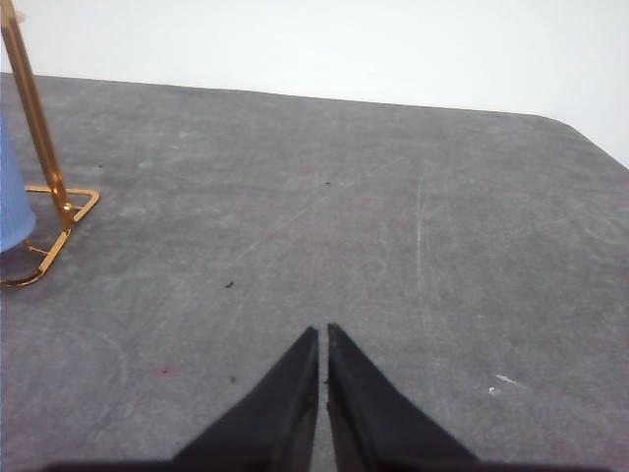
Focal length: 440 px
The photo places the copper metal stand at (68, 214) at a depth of 34.1 cm.
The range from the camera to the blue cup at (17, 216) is 26.7 cm.
